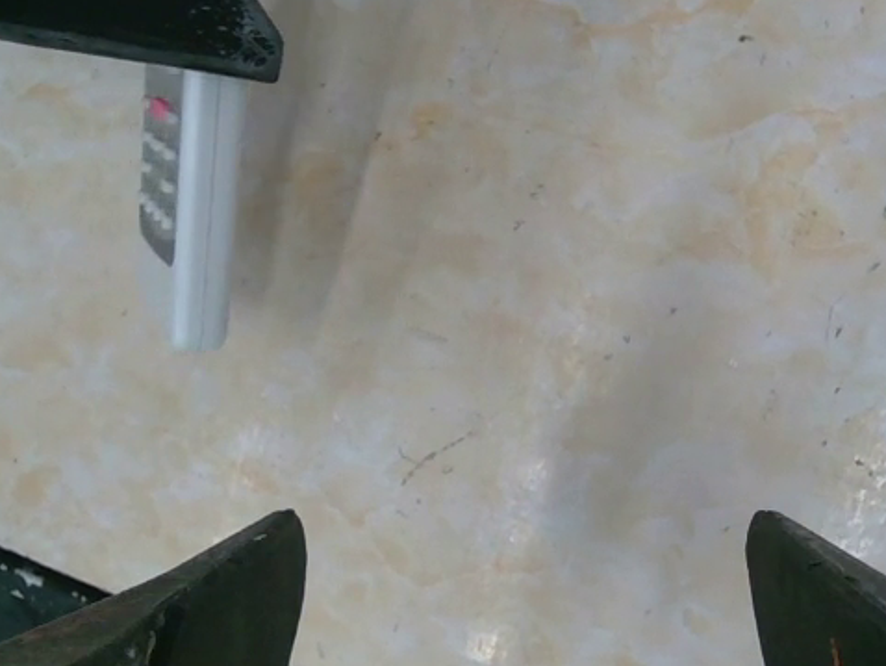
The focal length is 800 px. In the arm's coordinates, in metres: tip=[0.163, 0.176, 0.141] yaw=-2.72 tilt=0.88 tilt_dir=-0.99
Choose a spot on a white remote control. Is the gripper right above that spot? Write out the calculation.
White remote control: pixel (195, 102)
Spot straight below the gripper: (605, 473)
Error right in the image ≈ -0.100 m
Error up in the image ≈ 0.103 m
Image right, in the arm's axes = (cos(yaw), sin(yaw)) = (cos(-2.72), sin(-2.72)) = (-0.912, -0.409)
Image up, in the arm's axes = (-sin(yaw), cos(yaw)) = (0.409, -0.912)
Move = error right × image right + error up × image up = -0.100 × (-0.912, -0.409) + 0.103 × (0.409, -0.912) = (0.133, -0.053) m
Goal = tip + move = (0.163, 0.176) + (0.133, -0.053) = (0.296, 0.123) m
Length of the move = √(0.133² + (-0.053)²) = 0.143 m
Lined up (within 0.02 m)? 0.143 ≥ 0.02, so no
